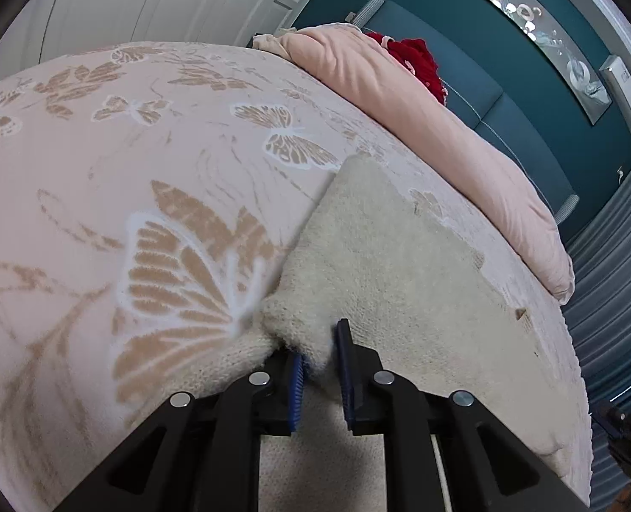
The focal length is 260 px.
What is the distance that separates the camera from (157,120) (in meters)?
0.148

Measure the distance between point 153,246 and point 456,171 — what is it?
2.476ft

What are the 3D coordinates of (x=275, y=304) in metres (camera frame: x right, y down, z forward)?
(-0.017, 0.021, 0.109)

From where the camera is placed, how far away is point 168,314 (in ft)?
0.290

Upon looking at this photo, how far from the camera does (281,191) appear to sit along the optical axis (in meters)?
0.178

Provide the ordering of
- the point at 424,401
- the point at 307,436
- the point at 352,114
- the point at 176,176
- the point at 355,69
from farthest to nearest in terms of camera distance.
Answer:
the point at 355,69, the point at 352,114, the point at 176,176, the point at 307,436, the point at 424,401

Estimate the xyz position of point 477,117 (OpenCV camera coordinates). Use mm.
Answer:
(963, -837, 1184)

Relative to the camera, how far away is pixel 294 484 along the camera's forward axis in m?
0.070

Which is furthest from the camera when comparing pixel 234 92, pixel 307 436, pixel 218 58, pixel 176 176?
pixel 218 58

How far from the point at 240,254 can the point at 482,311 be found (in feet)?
0.856

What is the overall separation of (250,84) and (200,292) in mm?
315

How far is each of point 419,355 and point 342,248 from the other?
8.6 centimetres

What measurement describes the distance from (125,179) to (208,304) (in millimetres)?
84

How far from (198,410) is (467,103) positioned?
1.717m

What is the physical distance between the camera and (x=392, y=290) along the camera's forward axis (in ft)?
0.566

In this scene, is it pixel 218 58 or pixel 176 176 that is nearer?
pixel 176 176

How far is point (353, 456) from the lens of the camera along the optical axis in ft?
0.286

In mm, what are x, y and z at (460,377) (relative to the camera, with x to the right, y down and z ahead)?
(108, 90, 158)

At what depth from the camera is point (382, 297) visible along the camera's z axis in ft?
0.532

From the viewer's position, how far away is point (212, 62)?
0.286 metres

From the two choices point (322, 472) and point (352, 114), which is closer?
point (322, 472)

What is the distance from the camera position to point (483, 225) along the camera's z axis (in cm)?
59.2

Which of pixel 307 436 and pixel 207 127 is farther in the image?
pixel 207 127
